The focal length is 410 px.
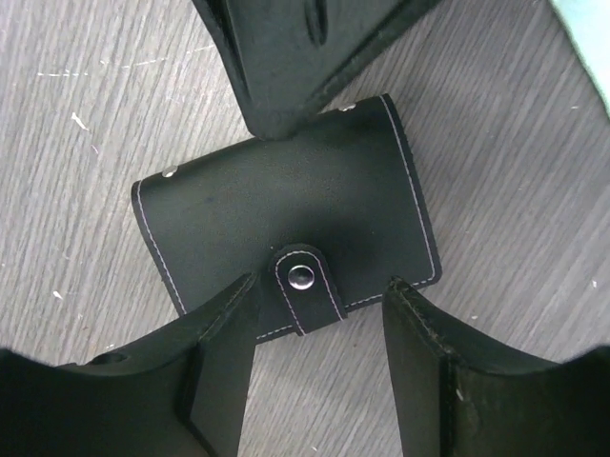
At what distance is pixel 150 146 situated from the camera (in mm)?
171

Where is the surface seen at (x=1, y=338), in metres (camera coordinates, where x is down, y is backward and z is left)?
(0.052, -0.198, 0.142)

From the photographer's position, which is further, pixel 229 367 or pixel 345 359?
pixel 345 359

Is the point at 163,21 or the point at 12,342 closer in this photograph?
the point at 163,21

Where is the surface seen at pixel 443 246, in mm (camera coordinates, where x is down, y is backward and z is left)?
(8, -174, -60)

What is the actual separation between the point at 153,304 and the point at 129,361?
12.3 centimetres

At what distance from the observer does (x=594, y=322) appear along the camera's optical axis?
179mm

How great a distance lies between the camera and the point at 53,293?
0.624ft

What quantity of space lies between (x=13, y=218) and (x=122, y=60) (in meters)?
0.084

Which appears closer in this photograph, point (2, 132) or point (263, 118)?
point (263, 118)

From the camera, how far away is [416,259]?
0.158m

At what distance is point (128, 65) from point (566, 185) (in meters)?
0.183

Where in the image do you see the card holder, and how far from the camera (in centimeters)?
(290, 219), 15.4 centimeters

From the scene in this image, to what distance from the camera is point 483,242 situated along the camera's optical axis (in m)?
0.173

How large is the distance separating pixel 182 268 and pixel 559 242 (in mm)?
156

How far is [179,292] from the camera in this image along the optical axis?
0.531ft

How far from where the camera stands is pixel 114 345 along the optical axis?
7.68 inches

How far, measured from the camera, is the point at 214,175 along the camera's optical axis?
155 mm
